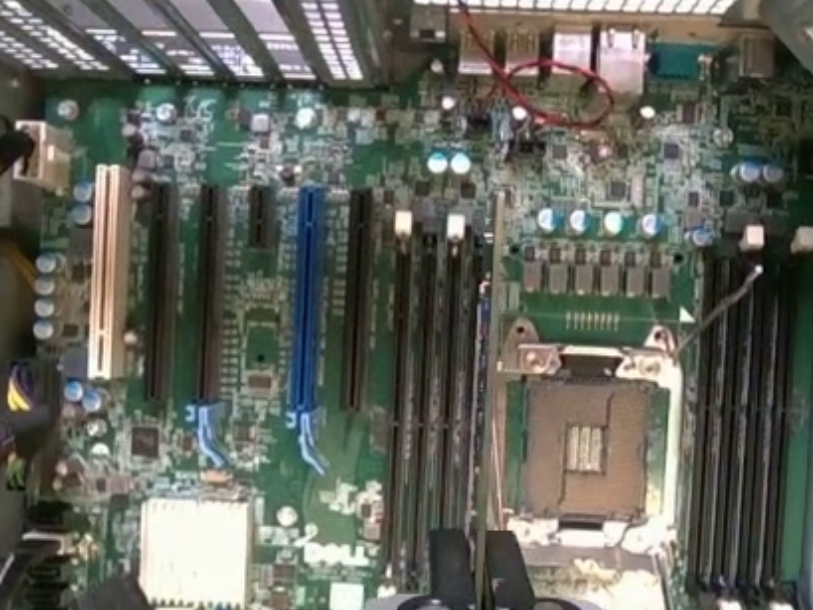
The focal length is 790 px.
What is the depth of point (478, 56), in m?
0.304
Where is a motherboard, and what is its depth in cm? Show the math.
Location: (344, 324)
Edge pixels: (61, 389), (811, 341)
Size in the image = sqrt((811 - 61)**2 + (389 - 341)**2) = 752 px
True size ~ 30.6 cm
Distance = focal length * true size / size in the image = 790 * 30.6 / 752 = 32.1 cm
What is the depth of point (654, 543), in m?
0.318
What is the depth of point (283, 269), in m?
0.324
